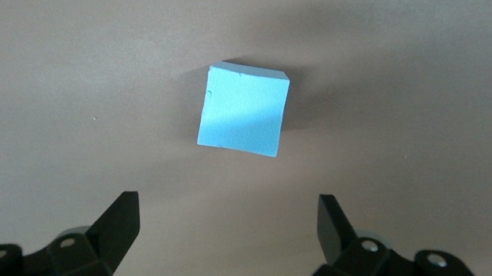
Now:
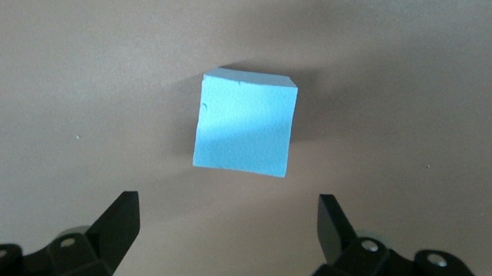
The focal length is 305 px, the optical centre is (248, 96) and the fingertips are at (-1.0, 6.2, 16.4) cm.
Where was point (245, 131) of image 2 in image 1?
[243, 116]
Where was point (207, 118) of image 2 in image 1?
[211, 104]
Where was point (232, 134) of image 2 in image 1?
[232, 118]
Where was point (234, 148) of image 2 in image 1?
[233, 130]
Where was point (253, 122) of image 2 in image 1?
[250, 108]
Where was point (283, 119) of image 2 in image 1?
[276, 106]
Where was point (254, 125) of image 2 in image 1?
[251, 111]
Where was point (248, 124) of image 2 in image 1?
[246, 110]
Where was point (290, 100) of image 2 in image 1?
[283, 91]
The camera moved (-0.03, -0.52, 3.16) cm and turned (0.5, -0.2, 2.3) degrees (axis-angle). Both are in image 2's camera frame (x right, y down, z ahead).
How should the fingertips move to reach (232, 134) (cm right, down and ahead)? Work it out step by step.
Match in image 1: (232, 118)
Lens distortion: small
Corrected for the turn = (232, 118) rotated by (-0.5, 0.2, -2.3) degrees = (234, 121)
Shift in y = 121 − 134 = -13 px
Pixels from centre = 121 − 96 = 25 px
Depth = (focal length × move down − pixels from centre × move ahead) ÷ shift = (305 × (-0.52) − 25 × 3.16) ÷ (-13) = (-158.6 − 79) ÷ (-13) = -237.6 ÷ (-13) = 18.3 cm
Right of the camera = (x − centre x) × depth ÷ focal length = (232 − 248) × 18.3 ÷ 305 = -1.0 cm
Down from the camera = (y − centre y) × depth ÷ focal length = (134 − 96) × 18.3 ÷ 305 = 2.3 cm
Offset = (right, down, depth) − fingertips = (-1.0, 2.3, 18.3) − (-1.0, 6.2, 16.4) = (0.0, -3.9, 1.9) cm
Between the fingers? no
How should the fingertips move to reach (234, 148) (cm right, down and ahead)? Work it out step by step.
Match in image 1: (233, 130)
Lens distortion: small
Corrected for the turn = (233, 130) rotated by (-0.5, 0.2, -2.3) degrees = (235, 133)
Shift in y = 133 − 148 = -15 px
Pixels from centre = 133 − 96 = 37 px
Depth = (focal length × move down − pixels from centre × move ahead) ÷ shift = (305 × (-0.52) − 37 × 3.16) ÷ (-15) = (-158.6 − 116.92) ÷ (-15) = -275.52 ÷ (-15) = 18.4 cm
Right of the camera = (x − centre x) × depth ÷ focal length = (234 − 248) × 18.4 ÷ 305 = -0.8 cm
Down from the camera = (y − centre y) × depth ÷ focal length = (148 − 96) × 18.4 ÷ 305 = 3.1 cm
Offset = (right, down, depth) − fingertips = (-0.8, 3.1, 18.4) − (-1.0, 6.2, 16.4) = (0.2, -3.1, 2.0) cm
Between the fingers? no
